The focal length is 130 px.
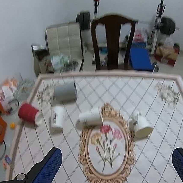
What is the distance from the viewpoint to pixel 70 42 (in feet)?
4.59

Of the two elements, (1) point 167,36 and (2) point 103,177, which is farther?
(1) point 167,36

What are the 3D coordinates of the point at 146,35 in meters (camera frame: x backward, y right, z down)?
(-2.014, 0.898, -1.005)

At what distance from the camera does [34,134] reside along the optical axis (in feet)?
1.78

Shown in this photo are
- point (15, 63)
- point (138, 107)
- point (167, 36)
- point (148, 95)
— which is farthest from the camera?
point (167, 36)

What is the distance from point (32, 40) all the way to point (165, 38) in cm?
192.6

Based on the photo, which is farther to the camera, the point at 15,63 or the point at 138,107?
the point at 15,63

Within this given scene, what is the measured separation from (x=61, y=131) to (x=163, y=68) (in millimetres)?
2009

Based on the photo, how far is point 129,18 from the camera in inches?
43.36

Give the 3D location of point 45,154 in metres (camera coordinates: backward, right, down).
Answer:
(-0.474, -0.201, 0.245)

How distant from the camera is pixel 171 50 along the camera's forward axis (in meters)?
1.83

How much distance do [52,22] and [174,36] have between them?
2.17 m

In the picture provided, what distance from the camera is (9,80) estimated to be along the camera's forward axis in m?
0.76

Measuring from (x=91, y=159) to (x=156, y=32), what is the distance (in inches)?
86.30

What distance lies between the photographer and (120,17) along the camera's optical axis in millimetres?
1098

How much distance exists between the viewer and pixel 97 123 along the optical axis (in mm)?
512

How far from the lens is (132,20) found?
1.10m

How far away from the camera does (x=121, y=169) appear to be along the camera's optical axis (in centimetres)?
40.2

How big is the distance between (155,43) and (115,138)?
209.0 cm

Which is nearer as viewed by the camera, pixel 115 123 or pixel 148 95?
pixel 115 123

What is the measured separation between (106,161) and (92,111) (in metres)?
0.20

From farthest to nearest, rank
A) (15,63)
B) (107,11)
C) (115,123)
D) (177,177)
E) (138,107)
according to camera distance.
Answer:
(107,11)
(15,63)
(138,107)
(115,123)
(177,177)

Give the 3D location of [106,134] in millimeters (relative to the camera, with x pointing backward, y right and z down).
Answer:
(-508, 58, 173)
